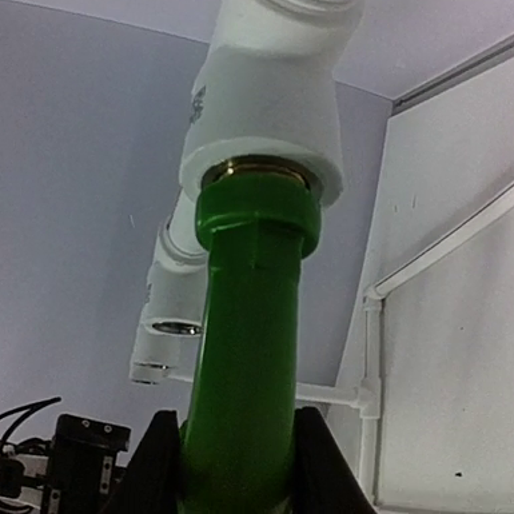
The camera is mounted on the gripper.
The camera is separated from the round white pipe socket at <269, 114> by 9 centimetres.
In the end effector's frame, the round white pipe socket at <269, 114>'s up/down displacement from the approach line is 6 centimetres up.
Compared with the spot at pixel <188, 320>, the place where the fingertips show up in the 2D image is lower.
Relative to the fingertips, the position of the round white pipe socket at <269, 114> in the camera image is higher.
